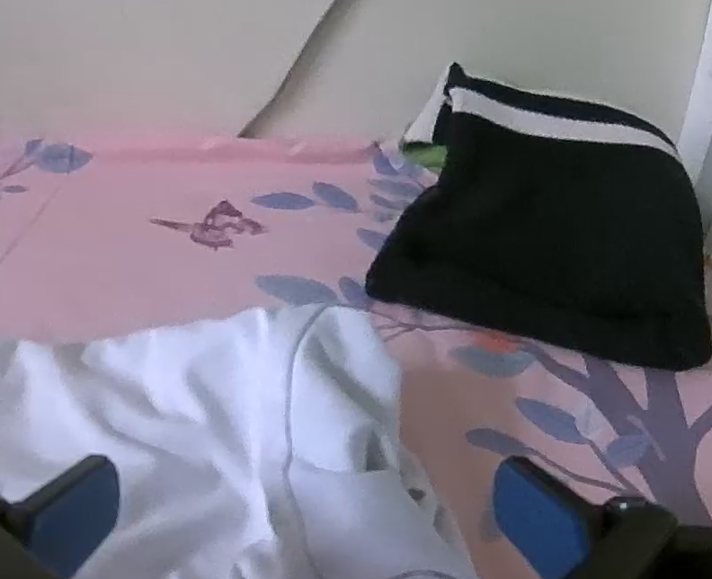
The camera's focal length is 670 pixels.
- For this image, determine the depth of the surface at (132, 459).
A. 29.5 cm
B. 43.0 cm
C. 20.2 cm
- C
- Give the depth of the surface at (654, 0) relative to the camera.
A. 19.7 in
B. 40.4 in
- A
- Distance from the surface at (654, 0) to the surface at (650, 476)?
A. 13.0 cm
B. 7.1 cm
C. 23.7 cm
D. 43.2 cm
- D
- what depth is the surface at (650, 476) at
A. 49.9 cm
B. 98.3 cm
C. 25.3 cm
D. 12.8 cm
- C
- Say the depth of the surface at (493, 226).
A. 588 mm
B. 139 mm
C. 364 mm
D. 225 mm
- C
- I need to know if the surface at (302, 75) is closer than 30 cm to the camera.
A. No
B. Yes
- A
